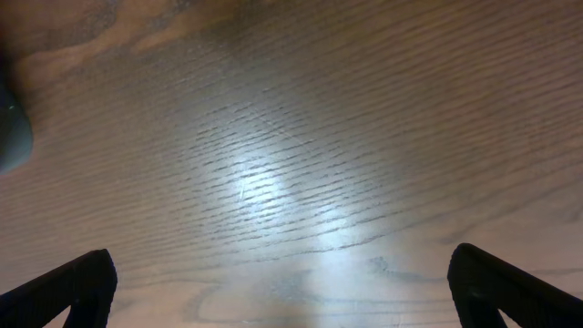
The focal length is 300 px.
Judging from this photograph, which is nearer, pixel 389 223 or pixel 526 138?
pixel 526 138

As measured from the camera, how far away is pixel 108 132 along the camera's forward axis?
0.186m

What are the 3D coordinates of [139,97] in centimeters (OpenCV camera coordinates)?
(-8.8, -3.9, 17.4)

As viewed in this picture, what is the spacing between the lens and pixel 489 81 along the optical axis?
0.155 m

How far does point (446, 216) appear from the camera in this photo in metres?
0.197

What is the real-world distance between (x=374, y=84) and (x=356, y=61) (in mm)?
16

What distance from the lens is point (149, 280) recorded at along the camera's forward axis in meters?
0.248

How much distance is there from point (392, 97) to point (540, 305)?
0.400 feet

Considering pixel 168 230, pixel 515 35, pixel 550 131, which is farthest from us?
pixel 168 230

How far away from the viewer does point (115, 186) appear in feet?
0.673

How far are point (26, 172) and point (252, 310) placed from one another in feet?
0.663

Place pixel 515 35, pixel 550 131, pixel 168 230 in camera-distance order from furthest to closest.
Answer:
1. pixel 168 230
2. pixel 550 131
3. pixel 515 35

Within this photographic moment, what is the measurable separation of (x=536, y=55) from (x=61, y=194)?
1.007 feet

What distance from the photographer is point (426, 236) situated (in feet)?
0.676

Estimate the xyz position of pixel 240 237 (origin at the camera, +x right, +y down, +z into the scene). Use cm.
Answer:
(-3.5, 5.5, 21.8)

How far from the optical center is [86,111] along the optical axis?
18.1 cm

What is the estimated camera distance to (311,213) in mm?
204

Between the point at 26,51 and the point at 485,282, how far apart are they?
238mm

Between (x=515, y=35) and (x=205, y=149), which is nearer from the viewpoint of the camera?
(x=515, y=35)

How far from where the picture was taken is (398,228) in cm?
20.4

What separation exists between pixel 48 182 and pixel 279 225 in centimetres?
16.7

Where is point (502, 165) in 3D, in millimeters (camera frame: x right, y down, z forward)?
(129, 2, 177)

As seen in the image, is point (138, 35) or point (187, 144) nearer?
point (138, 35)
